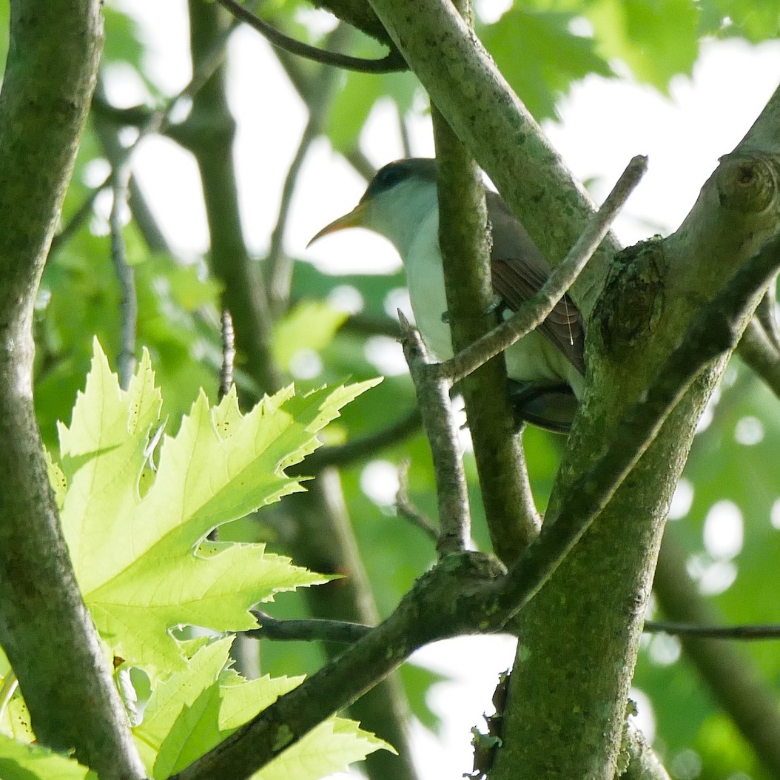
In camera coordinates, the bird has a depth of 683 millimeters.
